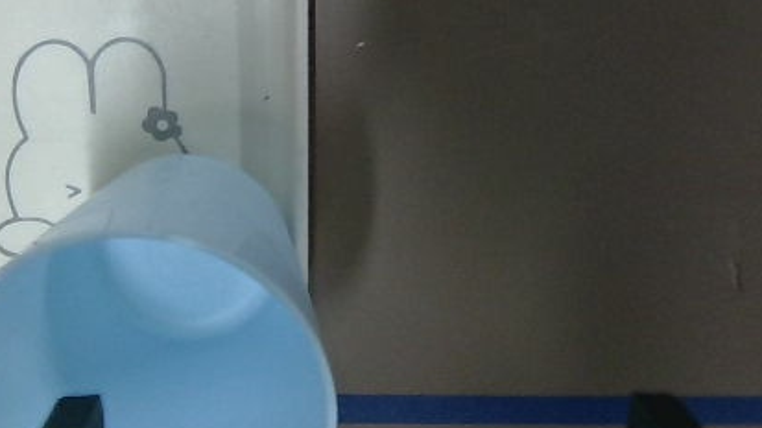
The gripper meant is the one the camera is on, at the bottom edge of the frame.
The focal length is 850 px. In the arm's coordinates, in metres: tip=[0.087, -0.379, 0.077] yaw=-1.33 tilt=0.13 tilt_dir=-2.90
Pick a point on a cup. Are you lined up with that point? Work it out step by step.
Cup: at (161, 303)
Where the gripper would land: (350, 241)
Error right in the image: about -0.053 m
Error up in the image: about -0.014 m
Image right, in the arm's axes = (cos(yaw), sin(yaw)) = (cos(-1.33), sin(-1.33)) = (0.238, -0.971)
Image up, in the arm's axes = (-sin(yaw), cos(yaw)) = (0.971, 0.238)
Move = error right * image right + error up * image up = -0.053 * (0.238, -0.971) + (-0.014) * (0.971, 0.238) = (-0.026, 0.048) m
Target = tip + move = (0.087, -0.379) + (-0.026, 0.048) = (0.061, -0.331) m
Distance to move = sqrt((-0.026)^2 + 0.048^2) = 0.055 m
Lined up (within 0.02 m)? 0.055 >= 0.02, so no
